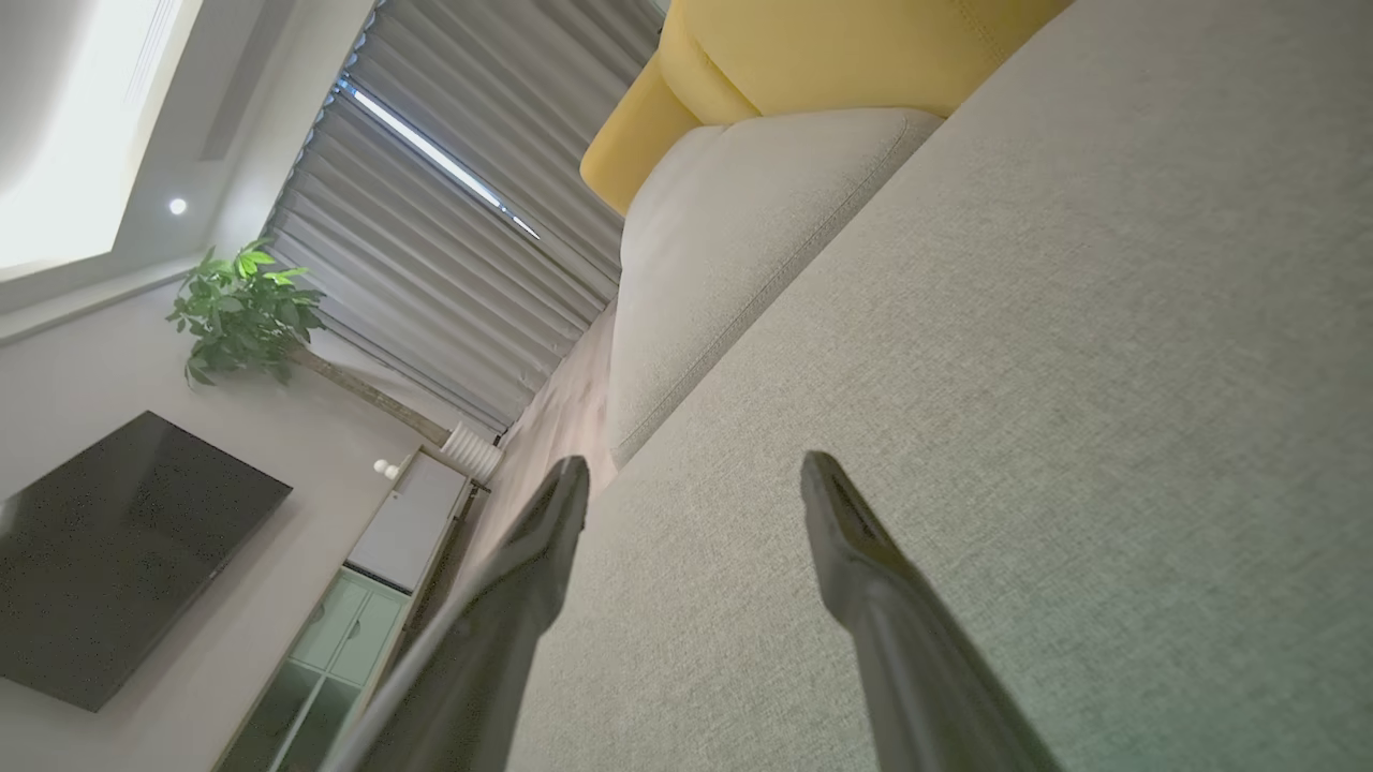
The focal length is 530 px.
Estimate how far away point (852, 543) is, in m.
0.08
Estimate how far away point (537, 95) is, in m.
3.12
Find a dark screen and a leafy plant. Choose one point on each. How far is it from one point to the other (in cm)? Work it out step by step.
Dark screen: pixel (119, 546), depth ≈ 189.3 cm
Leafy plant: pixel (244, 312), depth ≈ 276.2 cm
Gap across the image ≈ 109.4 cm
Depth gap = 276.2 − 189.3 = 86.9 cm
Straight-line distance = √(gap across the image² + depth gap²) = √(109.4² + 86.9²) = 139.7 cm
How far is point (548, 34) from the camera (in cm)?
297.3
